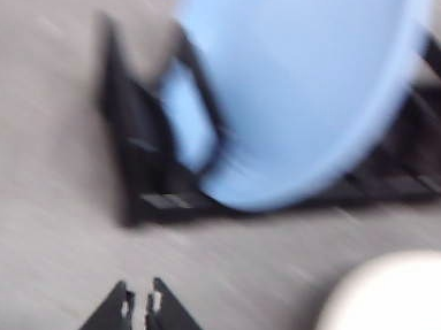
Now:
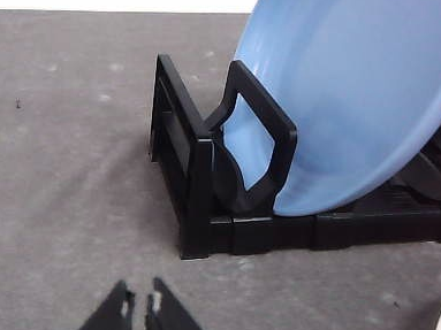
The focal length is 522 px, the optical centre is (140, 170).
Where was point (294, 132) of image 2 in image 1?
[230, 132]
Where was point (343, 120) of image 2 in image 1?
[277, 109]
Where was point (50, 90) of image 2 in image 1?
out of view
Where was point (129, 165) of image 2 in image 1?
[72, 116]
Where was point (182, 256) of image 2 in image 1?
[120, 229]
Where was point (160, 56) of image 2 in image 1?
[109, 22]
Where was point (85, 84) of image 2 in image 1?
[26, 4]
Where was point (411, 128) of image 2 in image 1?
[331, 156]
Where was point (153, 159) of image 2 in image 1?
[97, 111]
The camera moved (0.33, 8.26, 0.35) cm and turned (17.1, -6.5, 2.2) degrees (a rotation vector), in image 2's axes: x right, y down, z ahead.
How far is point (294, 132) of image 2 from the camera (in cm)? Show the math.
In image 1: (230, 132)
Lens distortion: small
Corrected for the turn = (230, 132) rotated by (-17.1, 6.5, -2.2) degrees = (297, 286)
Parallax in y = 286 - 132 = 154 px
Pixels from centre = 286 - 170 = 116 px
Depth = (focal length * move down - pixels from centre * move ahead) / parallax = (522 * 8.26 - 116 * 0.35) / 154 = (4311.72 - 40.6) / 154 = 4271.12 / 154 = 27.7 cm
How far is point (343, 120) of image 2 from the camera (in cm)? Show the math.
In image 1: (277, 109)
Lens distortion: small
Corrected for the turn = (277, 109) rotated by (-17.1, 6.5, -2.2) degrees = (345, 260)
Parallax in y = 260 - 120 = 140 px
Pixels from centre = 260 - 170 = 90 px
Depth = (focal length * move down - pixels from centre * move ahead) / parallax = (522 * 8.26 - 90 * 0.35) / 140 = (4311.72 - 31.5) / 140 = 4280.22 / 140 = 30.6 cm
